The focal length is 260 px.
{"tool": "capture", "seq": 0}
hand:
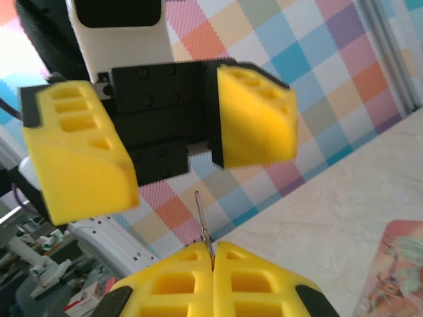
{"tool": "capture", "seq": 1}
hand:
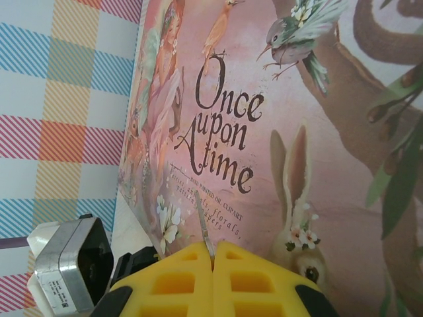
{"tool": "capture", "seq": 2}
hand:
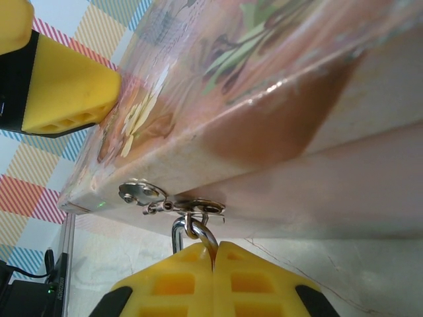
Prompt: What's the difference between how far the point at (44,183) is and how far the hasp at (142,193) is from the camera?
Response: 55.2 centimeters

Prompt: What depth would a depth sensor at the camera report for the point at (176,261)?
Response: 7.7 centimeters

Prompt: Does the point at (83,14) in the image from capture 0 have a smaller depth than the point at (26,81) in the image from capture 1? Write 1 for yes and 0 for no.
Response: 1

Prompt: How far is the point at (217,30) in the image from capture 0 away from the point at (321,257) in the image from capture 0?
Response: 58.5 centimeters

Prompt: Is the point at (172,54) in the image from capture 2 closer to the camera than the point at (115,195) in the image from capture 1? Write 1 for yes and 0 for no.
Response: 1

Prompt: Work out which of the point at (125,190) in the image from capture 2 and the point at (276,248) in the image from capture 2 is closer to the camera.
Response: The point at (125,190) in the image from capture 2

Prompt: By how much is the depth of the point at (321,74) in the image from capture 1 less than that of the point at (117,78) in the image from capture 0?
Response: 5.5 centimeters

